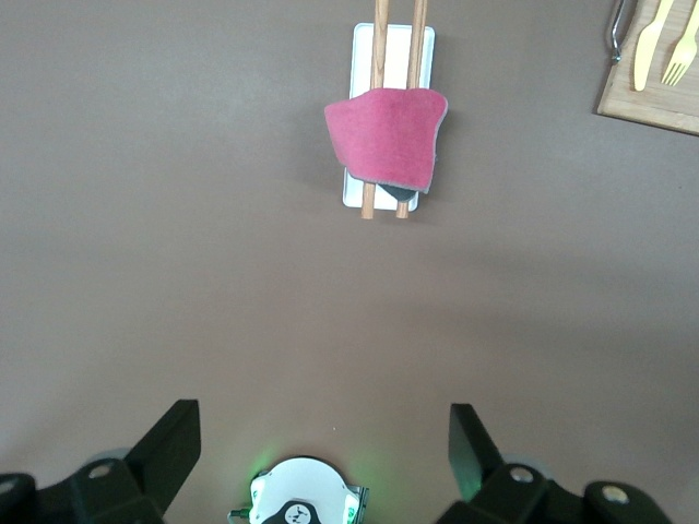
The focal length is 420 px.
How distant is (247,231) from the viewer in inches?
24.84

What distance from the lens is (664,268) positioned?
0.608m

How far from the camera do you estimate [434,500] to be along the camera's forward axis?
28.51 inches

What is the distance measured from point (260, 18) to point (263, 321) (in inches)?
16.96

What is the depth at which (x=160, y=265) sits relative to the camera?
0.651 meters

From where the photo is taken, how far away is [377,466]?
715 mm

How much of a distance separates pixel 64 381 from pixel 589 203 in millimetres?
875

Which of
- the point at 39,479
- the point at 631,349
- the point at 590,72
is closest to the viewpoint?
the point at 590,72

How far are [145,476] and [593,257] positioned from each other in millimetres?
645

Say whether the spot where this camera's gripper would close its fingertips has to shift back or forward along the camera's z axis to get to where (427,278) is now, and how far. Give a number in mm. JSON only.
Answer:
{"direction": "forward", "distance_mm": 468}

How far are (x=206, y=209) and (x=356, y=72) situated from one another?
0.946ft

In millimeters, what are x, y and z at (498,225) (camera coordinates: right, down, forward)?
(209, -59, 608)

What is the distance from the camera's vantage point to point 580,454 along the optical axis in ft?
2.251

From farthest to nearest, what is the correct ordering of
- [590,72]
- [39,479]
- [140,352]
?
[39,479] → [140,352] → [590,72]

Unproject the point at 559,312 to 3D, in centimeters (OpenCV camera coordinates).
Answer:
(31.1, 6.9, 63.3)

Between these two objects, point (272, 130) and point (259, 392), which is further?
point (259, 392)

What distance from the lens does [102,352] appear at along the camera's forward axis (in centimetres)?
69.2

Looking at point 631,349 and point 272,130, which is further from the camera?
point 631,349

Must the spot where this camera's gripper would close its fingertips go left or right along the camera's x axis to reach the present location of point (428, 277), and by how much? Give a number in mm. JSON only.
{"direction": "right", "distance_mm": 123}

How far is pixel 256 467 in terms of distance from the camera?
2.393 feet

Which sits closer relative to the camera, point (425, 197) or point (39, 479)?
point (425, 197)

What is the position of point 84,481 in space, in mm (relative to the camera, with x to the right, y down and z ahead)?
(-66, 53, 104)

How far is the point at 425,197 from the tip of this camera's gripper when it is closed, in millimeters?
483

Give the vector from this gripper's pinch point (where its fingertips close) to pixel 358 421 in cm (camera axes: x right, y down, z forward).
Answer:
(2.0, 19.4, 53.2)

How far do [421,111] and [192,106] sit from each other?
329 millimetres

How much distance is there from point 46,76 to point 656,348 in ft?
3.209

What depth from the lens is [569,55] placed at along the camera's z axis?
1.805ft
